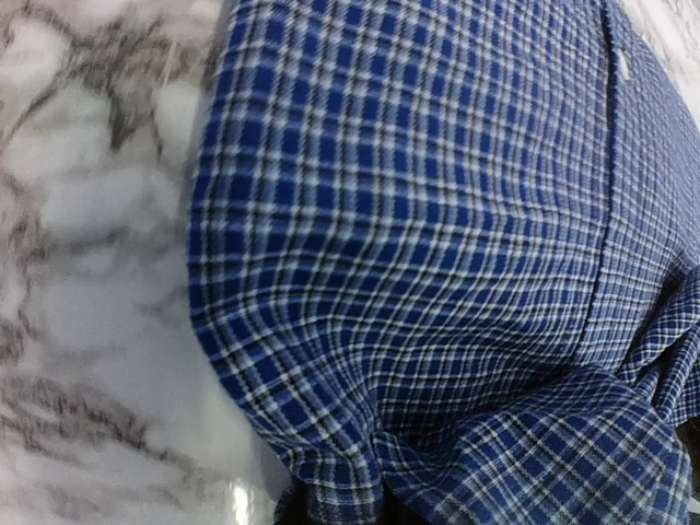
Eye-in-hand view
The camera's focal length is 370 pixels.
**Question:** move needed by the fingertips to reach the dark blue checked shirt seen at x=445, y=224, gripper frame
(in meters) Answer in JSON. Positive means left and up and forward.
**Answer:** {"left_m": -0.023, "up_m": 0.058, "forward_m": 0.030}

